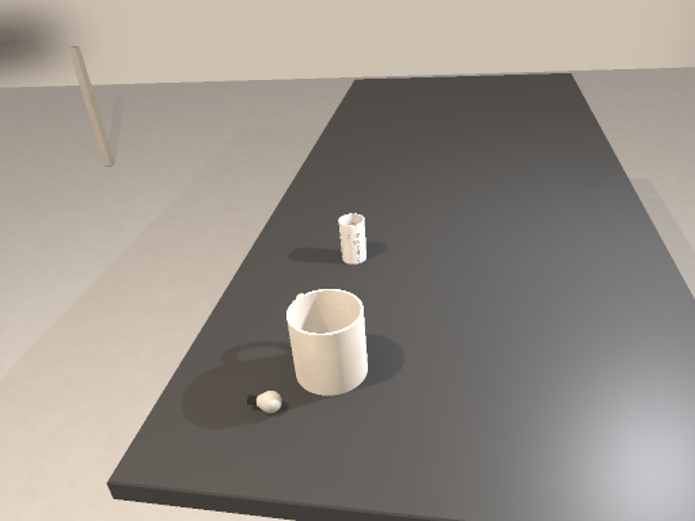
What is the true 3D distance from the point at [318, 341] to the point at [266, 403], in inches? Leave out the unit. 4
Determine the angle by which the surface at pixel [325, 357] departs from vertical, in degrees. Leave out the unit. 0
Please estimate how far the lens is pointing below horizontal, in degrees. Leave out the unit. 32
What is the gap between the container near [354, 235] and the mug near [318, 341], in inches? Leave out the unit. 7
